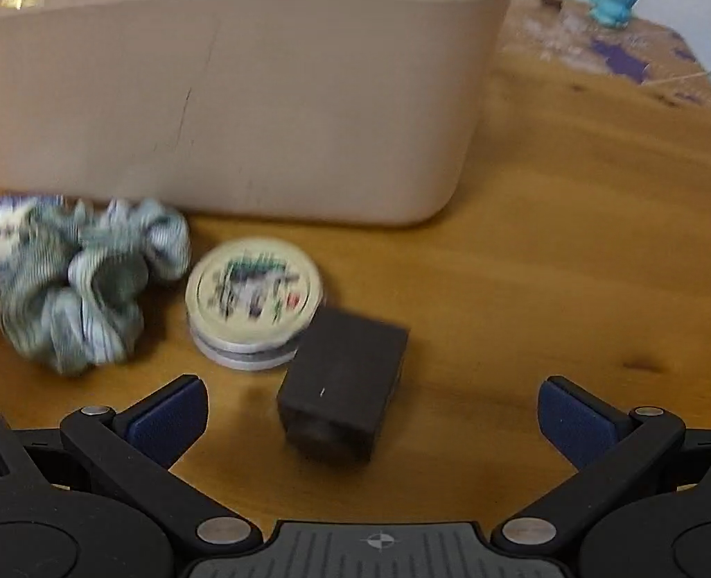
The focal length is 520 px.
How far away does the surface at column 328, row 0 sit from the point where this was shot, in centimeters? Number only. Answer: 14.2
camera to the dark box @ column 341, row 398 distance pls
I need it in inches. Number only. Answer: 6.2
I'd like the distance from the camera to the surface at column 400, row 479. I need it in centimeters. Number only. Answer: 17.4
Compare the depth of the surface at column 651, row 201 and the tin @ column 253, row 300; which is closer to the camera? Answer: tin @ column 253, row 300
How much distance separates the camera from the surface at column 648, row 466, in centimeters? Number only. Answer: 7.0
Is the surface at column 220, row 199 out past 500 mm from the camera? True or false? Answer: false
